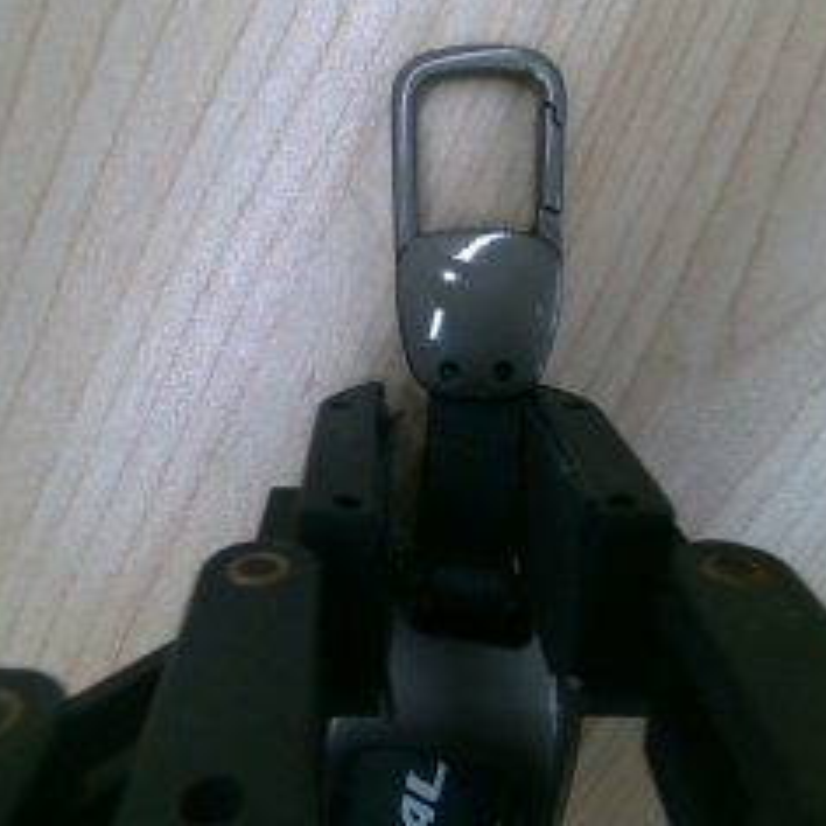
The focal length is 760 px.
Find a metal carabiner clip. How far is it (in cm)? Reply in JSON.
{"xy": [474, 274], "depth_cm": 8.3}
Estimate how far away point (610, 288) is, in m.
0.103
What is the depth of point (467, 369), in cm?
8.5
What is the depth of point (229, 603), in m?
0.064
